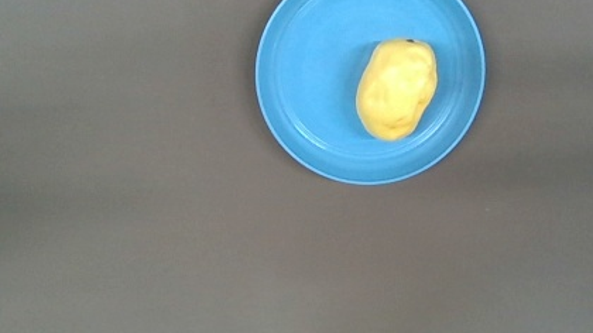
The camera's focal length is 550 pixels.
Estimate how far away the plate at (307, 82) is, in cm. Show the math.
Physical size: about 19.9 cm
Edges: (256, 71), (486, 71)
Size in the image = 486 - 256 = 230 px
Depth = focal length * physical size / size in the image = 550 * 19.9 / 230 = 47.6 cm
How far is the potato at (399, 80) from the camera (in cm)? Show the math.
Physical size: about 8.6 cm
Edges: (375, 135), (417, 41)
Size in the image = sqrt((417 - 375)^2 + (135 - 41)^2) = 103 px
Depth = focal length * physical size / size in the image = 550 * 8.6 / 103 = 45.9 cm
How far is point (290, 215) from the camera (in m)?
0.54
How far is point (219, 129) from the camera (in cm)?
51.1
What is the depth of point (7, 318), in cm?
58.7
